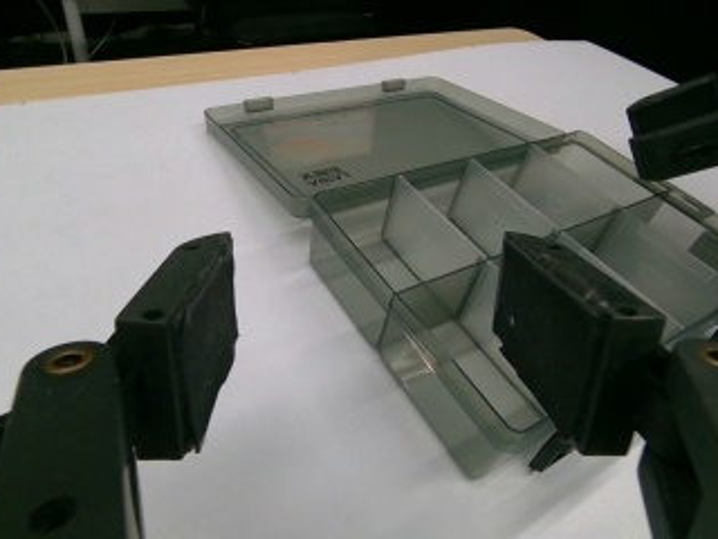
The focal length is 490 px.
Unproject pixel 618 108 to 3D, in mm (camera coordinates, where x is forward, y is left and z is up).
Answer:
(457, -238, 148)

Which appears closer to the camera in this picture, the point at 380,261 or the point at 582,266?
the point at 582,266

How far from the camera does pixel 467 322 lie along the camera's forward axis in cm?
22.7

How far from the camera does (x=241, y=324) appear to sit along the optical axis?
211 mm

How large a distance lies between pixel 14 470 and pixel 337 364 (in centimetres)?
15.9

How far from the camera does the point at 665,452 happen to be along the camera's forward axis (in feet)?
0.231

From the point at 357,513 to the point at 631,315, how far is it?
4.88 inches

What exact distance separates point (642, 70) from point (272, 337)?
0.542 metres

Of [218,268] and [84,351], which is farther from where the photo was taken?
[218,268]

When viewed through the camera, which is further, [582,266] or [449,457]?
[449,457]

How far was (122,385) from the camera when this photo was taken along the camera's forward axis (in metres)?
0.069

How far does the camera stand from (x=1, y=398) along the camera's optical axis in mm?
168

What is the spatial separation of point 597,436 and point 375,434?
0.116m

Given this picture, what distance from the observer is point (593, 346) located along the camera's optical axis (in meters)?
0.077

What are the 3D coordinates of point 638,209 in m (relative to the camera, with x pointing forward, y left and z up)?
(0.263, -0.147, 0.031)

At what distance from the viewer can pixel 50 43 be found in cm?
165.5

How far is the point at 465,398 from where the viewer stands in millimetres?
158

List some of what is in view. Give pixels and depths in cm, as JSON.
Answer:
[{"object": "box", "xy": [470, 335], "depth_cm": 22.8}]
